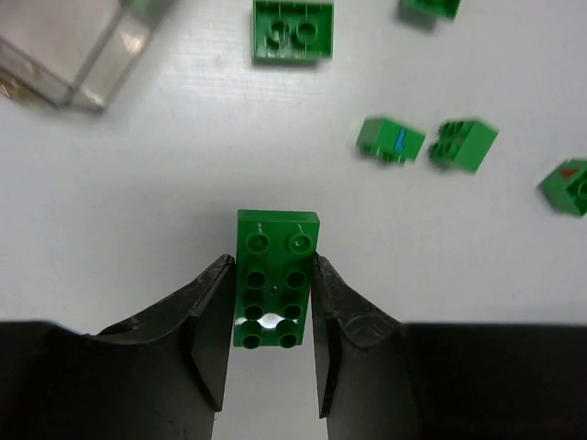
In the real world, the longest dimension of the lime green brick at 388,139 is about 41 millimeters.
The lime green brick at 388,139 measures 25 millimeters across.
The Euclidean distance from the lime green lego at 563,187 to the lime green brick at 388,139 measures 149 millimeters.
